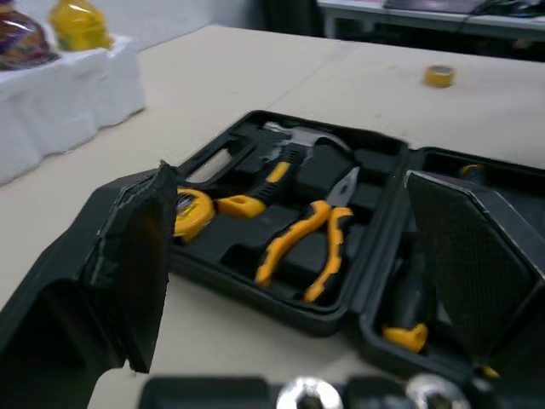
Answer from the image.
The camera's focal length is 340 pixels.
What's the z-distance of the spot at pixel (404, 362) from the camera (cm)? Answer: Approximately 18.0 cm
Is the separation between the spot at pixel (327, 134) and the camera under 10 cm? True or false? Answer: False
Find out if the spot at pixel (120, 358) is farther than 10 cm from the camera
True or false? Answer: False
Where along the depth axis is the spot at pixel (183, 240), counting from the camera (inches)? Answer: Approximately 9.5 in
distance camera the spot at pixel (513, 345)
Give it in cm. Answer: Approximately 6.1 cm
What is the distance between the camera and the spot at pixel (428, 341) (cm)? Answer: Approximately 19.6 cm
